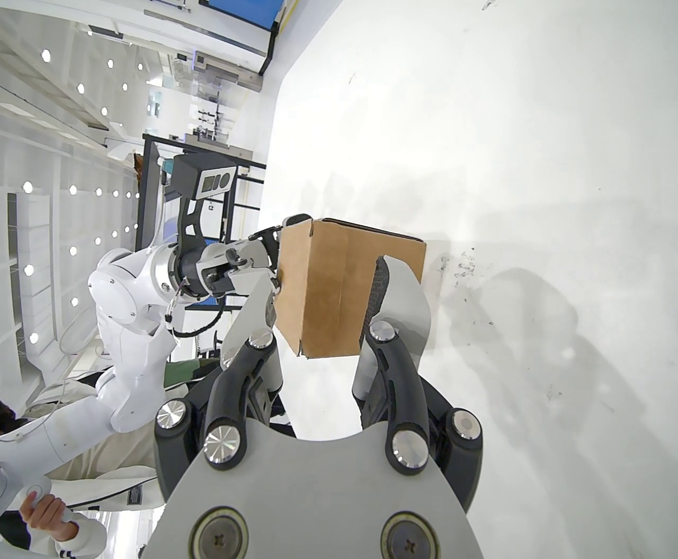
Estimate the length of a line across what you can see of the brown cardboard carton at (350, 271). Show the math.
Actual size ≈ 8.2 cm
Opposite edges: (343, 355), (354, 224)
Size in pixels = √((354 − 343)² + (355 − 224)²) = 131 px
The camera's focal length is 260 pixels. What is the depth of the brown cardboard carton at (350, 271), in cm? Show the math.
Distance from the camera = focal length × actual size / size in pixels = 260 × 8.2 / 131 = 16.3 cm
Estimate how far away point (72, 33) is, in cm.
315.6
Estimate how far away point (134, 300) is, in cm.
29.5
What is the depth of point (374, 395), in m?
0.081
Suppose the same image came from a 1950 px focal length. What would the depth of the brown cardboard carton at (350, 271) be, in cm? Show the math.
Distance from the camera = focal length × actual size / size in pixels = 1950 × 8.2 / 131 = 122.1 cm
